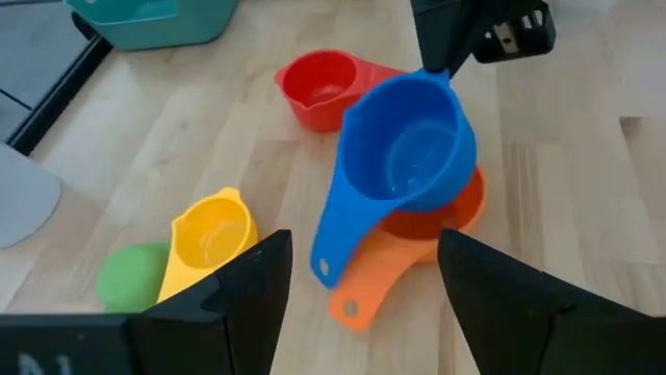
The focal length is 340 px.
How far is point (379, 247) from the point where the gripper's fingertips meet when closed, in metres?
0.11

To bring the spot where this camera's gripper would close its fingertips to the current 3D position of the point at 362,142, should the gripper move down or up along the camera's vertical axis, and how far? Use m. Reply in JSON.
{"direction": "up", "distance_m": 0.048}

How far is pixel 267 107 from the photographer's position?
0.38 m

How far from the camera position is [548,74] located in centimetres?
32.5

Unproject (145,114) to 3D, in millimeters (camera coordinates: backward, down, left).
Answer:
(-412, -94, 235)

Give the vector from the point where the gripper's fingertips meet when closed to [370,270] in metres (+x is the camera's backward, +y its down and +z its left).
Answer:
(-0.104, 0.031, -0.012)

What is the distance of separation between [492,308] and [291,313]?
0.654 ft

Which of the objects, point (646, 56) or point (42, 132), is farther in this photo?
point (42, 132)

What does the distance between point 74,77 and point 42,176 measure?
0.19 meters

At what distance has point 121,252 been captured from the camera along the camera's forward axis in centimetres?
27.6

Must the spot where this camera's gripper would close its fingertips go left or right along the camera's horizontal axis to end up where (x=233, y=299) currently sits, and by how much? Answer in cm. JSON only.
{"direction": "left", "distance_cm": 2.9}

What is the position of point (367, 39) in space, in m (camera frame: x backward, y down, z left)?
(-0.407, -0.184, -0.039)

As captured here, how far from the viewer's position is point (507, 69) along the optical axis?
13.34 inches

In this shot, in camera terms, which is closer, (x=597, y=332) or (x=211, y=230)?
(x=597, y=332)

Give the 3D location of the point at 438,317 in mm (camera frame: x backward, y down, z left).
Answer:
(-231, 87, -71)

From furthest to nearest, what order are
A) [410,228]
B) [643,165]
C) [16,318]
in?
[643,165] → [410,228] → [16,318]

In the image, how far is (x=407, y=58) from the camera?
37.5 cm

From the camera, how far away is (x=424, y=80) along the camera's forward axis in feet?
0.60

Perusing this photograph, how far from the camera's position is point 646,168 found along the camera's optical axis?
25.7 centimetres

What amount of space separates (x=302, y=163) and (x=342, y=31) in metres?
0.20

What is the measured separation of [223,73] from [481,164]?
32.6cm

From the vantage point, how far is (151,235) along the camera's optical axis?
31.4 cm

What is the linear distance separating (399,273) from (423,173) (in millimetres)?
64

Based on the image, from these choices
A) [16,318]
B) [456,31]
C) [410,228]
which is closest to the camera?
[16,318]

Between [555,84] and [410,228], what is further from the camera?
[555,84]

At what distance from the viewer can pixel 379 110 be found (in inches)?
7.96

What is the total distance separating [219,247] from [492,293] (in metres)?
0.25
